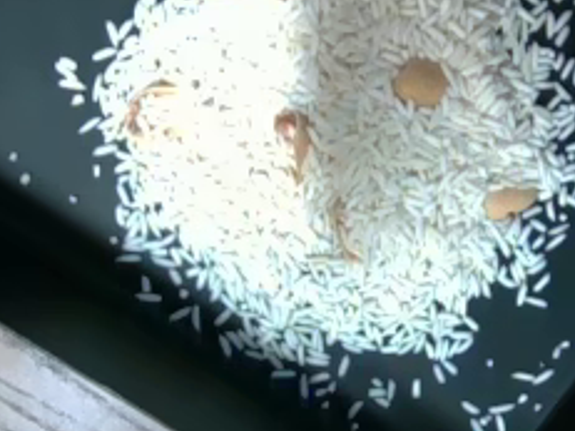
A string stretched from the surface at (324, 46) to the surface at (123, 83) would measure 5.3 cm.
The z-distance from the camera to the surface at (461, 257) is 22.0 cm.
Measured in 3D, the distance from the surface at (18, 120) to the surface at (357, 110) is 8.8 cm.
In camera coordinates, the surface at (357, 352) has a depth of 22.6 cm.
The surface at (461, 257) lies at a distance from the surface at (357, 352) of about 4.0 cm.
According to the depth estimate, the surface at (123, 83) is 21.7 cm from the camera.
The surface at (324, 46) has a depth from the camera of 21.2 cm.
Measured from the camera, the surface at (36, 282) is 21.4 cm away.
